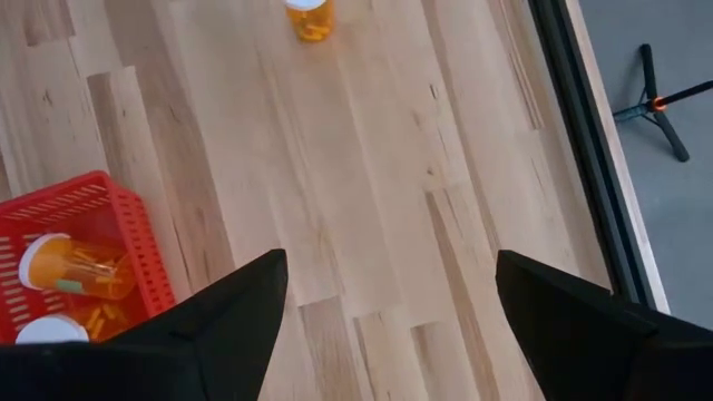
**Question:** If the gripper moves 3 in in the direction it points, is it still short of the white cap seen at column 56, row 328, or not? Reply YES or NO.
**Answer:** YES

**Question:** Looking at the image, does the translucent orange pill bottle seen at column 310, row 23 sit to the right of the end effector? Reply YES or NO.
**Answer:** NO

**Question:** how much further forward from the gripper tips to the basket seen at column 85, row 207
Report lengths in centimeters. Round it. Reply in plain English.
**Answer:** For the fingertips to be even with the basket seen at column 85, row 207, the arm must advance 19 cm.

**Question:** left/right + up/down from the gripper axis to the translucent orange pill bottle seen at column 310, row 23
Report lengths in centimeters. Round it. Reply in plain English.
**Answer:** In the gripper's own frame, pointing the fingers straight at the translucent orange pill bottle seen at column 310, row 23 calls for a shift of 5 cm left and 9 cm up.

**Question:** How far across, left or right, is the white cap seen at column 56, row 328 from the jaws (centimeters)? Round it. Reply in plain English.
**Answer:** Compared with the fingertips, the white cap seen at column 56, row 328 sits off to the side by 22 cm left.

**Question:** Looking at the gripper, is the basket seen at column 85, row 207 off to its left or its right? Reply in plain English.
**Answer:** To center on the basket seen at column 85, row 207, the arm must translate left.

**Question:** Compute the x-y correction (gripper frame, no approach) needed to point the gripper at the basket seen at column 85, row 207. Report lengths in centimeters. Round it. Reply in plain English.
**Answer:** In the end effector's frame, pointing the fingers straight at the basket seen at column 85, row 207 calls for a shift of 25 cm left and 6 cm down.

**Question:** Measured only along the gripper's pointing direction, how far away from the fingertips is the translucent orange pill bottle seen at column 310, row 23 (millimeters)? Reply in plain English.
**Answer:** The translucent orange pill bottle seen at column 310, row 23 lies ahead of the gripper tips, along the gripper axis, by 235 mm.

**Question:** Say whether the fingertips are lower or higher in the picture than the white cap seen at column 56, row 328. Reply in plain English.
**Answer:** The fingertips are higher in the picture.

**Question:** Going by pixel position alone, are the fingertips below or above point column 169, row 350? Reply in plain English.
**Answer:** The fingertips appear above point column 169, row 350 in the 2D image.

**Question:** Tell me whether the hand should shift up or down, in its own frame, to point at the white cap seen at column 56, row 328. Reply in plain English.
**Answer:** For pointing at the white cap seen at column 56, row 328, the required vertical shift in gripper coordinates is down.

